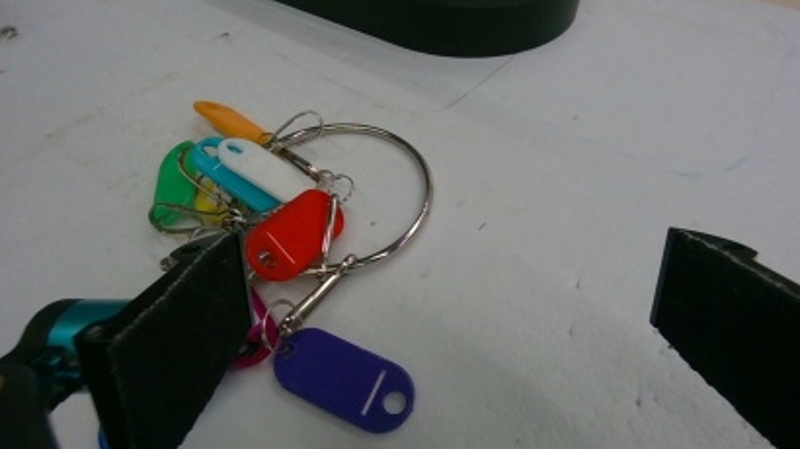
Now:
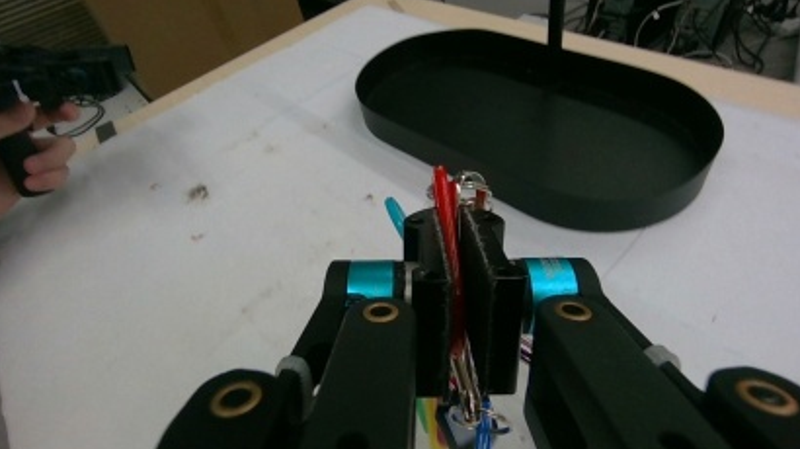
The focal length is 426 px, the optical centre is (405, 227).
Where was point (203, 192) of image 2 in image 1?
[12, 32]
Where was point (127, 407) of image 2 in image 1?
out of view
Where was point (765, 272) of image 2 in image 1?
[623, 83]
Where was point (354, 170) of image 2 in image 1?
[210, 13]
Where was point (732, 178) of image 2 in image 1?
[599, 18]
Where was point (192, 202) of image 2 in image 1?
out of view
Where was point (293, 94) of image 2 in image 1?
out of view
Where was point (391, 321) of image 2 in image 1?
on the gripper
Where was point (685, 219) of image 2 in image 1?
[554, 47]
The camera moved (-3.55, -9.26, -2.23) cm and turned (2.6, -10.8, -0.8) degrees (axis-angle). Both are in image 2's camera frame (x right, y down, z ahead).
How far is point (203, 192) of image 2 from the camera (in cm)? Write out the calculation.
In image 1: (12, 32)
Lens distortion: small
Without the rotation = (12, 32) rotated by (-2.6, 10.8, 0.8) degrees = (147, 75)
Shift in y = 75 − 192 = -117 px
Pixels from centre = 75 − 227 = -152 px
Depth = (focal length × move down − pixels from centre × move ahead) ÷ shift = (426 × (-9.26) − (-152) × (-2.23)) ÷ (-117) = (-3944.76 − 338.96) ÷ (-117) = -4283.72 ÷ (-117) = 36.6 cm
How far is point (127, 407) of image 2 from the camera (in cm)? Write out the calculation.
In image 1: out of view, so can't triangulate
Depth ≈ 24.2 cm
